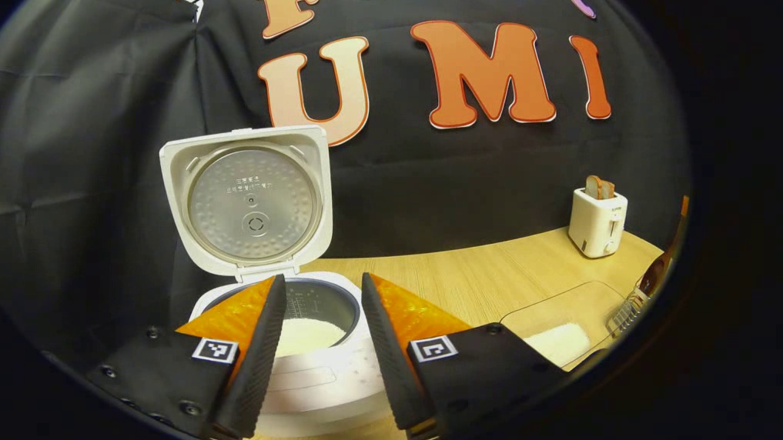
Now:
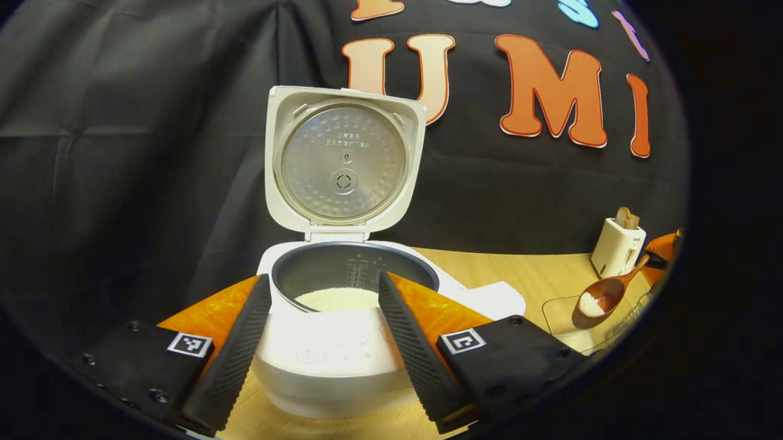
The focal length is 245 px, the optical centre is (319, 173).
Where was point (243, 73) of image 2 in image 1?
[168, 114]
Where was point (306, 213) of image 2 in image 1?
[230, 258]
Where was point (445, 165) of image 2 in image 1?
[380, 173]
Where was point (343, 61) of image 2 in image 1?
[261, 84]
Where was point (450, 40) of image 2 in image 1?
[362, 41]
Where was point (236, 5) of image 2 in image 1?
[151, 43]
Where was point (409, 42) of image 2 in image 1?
[321, 52]
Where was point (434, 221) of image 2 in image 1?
[379, 232]
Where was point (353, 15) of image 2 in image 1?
[264, 34]
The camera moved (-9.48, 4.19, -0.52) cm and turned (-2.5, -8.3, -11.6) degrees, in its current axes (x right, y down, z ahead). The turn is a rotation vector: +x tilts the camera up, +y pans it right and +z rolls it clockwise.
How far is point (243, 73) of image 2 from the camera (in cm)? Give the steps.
In image 1: (168, 114)
Lens distortion: too large to triangulate
Depth by eye ~ 77.7 cm
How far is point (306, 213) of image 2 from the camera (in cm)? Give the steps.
In image 1: (230, 258)
Lens distortion: too large to triangulate
Depth by eye ~ 37.9 cm
